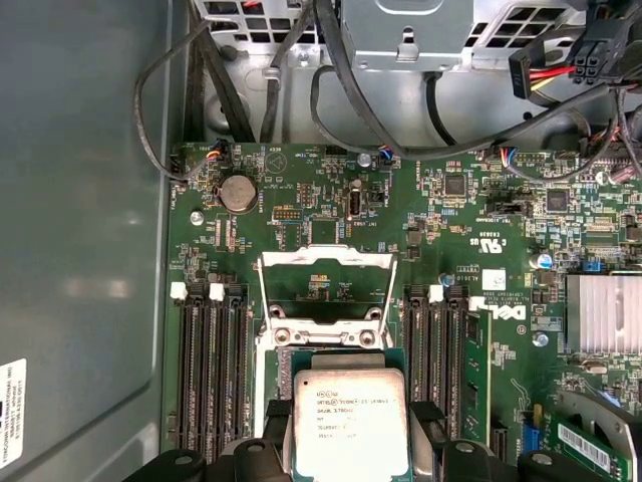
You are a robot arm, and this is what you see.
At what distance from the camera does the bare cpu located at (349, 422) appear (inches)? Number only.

5.7

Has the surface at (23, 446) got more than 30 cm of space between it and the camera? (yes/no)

No

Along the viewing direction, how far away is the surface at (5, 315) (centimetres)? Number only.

11.4

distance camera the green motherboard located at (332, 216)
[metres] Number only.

0.225

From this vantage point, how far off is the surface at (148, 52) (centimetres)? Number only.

20.1

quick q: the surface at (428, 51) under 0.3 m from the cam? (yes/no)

Yes

